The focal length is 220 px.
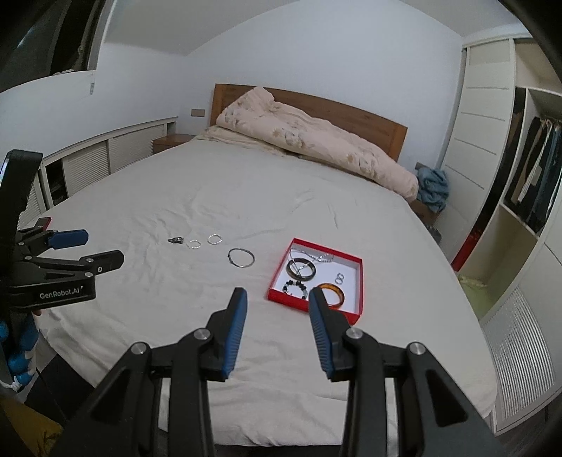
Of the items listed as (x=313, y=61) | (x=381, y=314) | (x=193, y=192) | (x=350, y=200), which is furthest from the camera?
(x=313, y=61)

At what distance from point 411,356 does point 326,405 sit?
0.310 metres

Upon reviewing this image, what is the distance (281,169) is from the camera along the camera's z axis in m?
1.199

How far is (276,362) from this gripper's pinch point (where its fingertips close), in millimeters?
269

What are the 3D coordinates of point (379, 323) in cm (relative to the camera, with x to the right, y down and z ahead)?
(23.3, 20.3, 43.0)

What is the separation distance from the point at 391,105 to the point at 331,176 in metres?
1.056

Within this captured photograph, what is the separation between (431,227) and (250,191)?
1.631m

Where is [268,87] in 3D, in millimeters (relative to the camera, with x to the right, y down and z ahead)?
(-86, -1350, 1614)

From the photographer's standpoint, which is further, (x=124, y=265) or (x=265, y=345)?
(x=124, y=265)

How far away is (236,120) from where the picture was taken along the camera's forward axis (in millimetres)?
1472

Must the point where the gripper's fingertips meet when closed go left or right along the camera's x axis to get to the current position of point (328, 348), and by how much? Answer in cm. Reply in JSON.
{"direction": "right", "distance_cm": 1.8}

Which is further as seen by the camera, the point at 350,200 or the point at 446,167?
the point at 446,167

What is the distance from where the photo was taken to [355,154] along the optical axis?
138.1 cm

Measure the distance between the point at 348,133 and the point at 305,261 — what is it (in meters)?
1.453

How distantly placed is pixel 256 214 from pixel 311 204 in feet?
0.897

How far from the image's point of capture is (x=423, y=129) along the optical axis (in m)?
1.494

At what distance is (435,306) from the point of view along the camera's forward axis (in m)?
0.499

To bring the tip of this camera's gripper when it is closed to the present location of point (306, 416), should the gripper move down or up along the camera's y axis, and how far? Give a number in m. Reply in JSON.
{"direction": "down", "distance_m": 0.245}

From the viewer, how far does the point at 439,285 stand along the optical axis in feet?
1.925

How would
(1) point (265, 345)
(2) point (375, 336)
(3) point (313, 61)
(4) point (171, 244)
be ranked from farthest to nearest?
(3) point (313, 61) > (4) point (171, 244) > (2) point (375, 336) > (1) point (265, 345)

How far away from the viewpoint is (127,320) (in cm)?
31.4

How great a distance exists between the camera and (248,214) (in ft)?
2.362

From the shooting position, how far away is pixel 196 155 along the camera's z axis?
3.903 ft

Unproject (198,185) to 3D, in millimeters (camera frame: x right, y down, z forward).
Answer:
(-329, -208, 834)

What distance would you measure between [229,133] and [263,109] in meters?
0.365

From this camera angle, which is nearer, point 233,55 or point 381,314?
point 381,314

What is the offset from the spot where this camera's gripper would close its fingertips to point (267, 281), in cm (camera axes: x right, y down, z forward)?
(-2.7, 6.8, 35.7)
